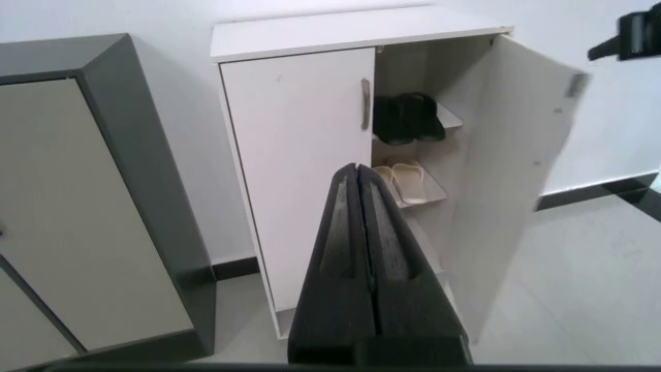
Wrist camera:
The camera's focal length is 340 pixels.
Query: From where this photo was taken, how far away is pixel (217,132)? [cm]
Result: 80.3cm
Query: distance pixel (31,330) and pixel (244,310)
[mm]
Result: 471mm
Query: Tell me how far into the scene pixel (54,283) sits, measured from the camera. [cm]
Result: 61.8cm
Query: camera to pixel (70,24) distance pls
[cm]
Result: 61.5cm
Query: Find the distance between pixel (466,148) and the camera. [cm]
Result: 71.2cm
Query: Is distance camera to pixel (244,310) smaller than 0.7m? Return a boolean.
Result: false
